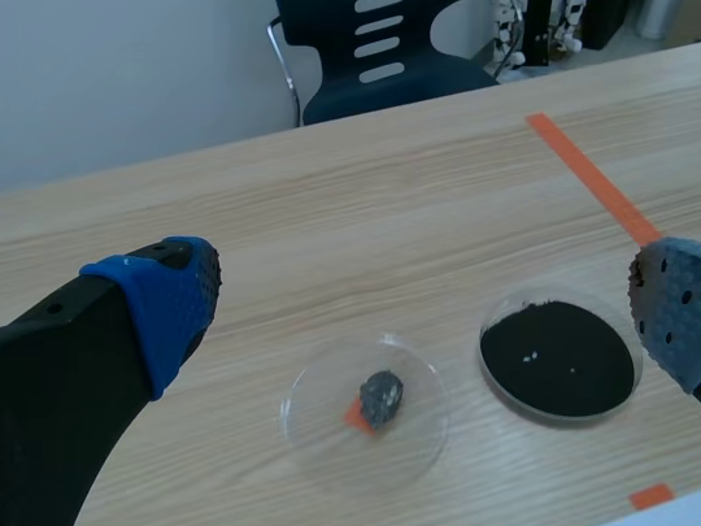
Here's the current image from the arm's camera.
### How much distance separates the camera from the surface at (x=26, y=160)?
107.3 cm, roughly.

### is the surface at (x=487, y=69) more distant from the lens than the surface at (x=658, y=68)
yep

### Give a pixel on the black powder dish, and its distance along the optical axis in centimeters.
(x=560, y=359), 28.3 cm

